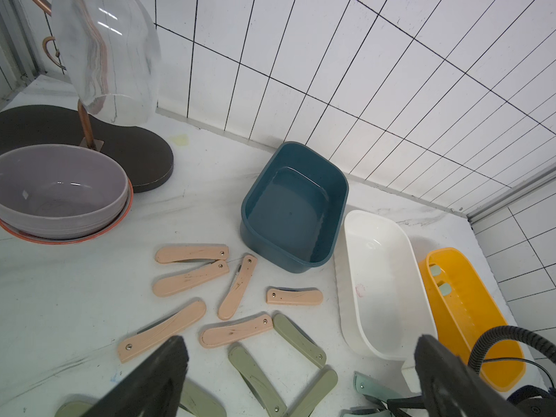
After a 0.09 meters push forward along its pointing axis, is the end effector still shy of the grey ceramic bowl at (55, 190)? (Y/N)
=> Y
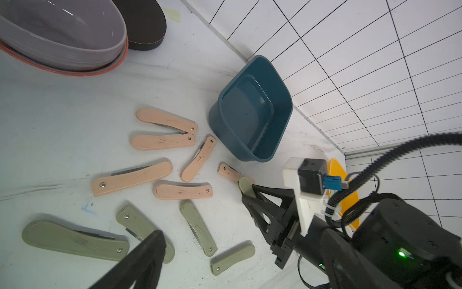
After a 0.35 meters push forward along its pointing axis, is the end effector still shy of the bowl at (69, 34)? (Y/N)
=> N
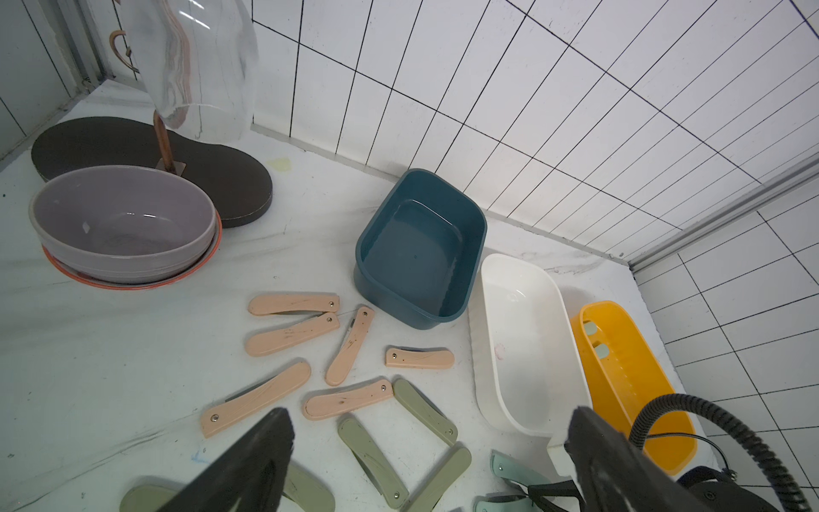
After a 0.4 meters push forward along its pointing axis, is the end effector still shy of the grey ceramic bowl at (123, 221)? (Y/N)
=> N
